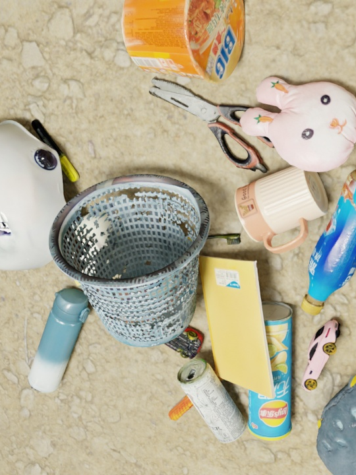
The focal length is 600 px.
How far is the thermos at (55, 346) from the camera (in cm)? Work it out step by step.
Opposite edges: (77, 288), (40, 392)
Real size across the view ≈ 20.4 cm
Size in pixels = √((77 - 40)² + (392 - 288)²) = 110 px
Distance = focal length · real size / size in pixels = 600 · 20.4 / 110 = 111.3 cm
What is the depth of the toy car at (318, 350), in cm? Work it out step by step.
Opposite edges: (337, 320), (302, 386)
Real size across the view ≈ 11.2 cm
Size in pixels = √((337 - 302)² + (386 - 320)²) = 75 px
Distance = focal length · real size / size in pixels = 600 · 11.2 / 75 = 89.6 cm
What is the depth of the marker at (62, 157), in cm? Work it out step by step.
Opposite edges: (34, 119), (76, 181)
Real size across the view ≈ 12.6 cm
Size in pixels = √((76 - 34)² + (181 - 119)²) = 75 px
Distance = focal length · real size / size in pixels = 600 · 12.6 / 75 = 100.8 cm
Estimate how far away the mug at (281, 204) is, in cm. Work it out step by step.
Opposite edges: (243, 227), (326, 192)
Real size across the view ≈ 12.4 cm
Size in pixels = √((326 - 243)² + (227 - 192)²) = 90 px
Distance = focal length · real size / size in pixels = 600 · 12.4 / 90 = 82.7 cm
